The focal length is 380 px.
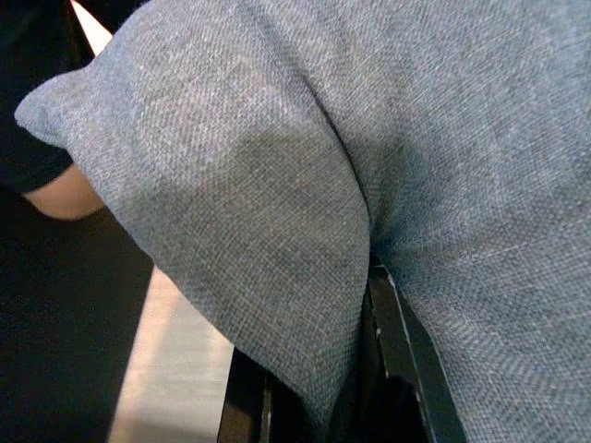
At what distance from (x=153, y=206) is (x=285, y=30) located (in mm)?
49

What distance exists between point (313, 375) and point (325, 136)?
46 millimetres

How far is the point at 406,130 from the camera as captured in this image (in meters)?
0.085

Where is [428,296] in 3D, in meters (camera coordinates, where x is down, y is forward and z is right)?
(0.018, 0.087, 0.030)

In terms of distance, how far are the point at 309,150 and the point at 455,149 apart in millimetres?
34

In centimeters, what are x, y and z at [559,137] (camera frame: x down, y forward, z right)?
(-1.7, 7.8, 5.4)

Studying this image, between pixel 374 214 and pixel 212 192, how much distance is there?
41 mm

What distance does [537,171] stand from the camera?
0.079 meters

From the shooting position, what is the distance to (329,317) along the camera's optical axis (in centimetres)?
6.7

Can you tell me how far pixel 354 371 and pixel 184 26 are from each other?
79mm

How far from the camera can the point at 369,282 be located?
0.081m

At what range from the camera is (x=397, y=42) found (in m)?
0.083

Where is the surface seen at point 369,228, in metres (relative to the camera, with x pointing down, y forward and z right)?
(0.002, 0.092, 0.017)

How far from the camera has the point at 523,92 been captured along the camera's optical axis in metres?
0.080

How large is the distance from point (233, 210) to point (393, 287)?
0.040 m

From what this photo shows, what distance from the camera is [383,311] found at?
0.074 m

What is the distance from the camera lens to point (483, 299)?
0.268 feet

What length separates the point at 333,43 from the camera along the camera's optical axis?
8.4 centimetres
